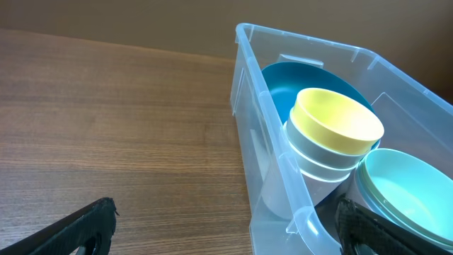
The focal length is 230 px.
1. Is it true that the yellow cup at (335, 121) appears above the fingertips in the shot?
yes
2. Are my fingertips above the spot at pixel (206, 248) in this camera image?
yes
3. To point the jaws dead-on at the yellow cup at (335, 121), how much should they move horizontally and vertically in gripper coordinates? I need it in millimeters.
right 107 / down 21
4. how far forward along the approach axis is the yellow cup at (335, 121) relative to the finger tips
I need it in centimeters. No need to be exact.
13
